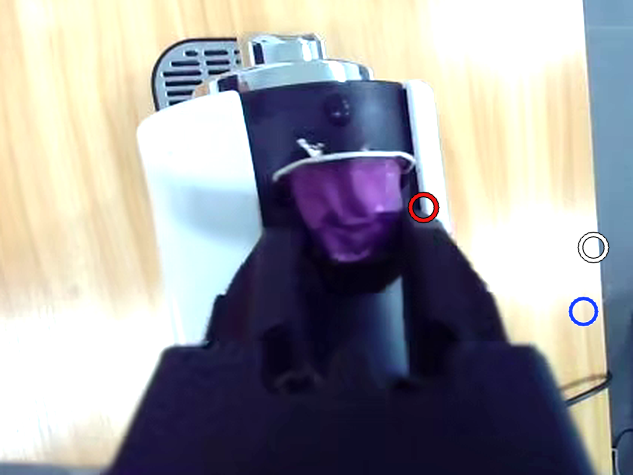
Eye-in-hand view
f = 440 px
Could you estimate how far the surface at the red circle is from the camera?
5.4 in.

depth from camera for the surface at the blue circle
17.6 in.

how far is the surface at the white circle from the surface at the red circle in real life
15.8 in.

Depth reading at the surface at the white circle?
17.5 in.

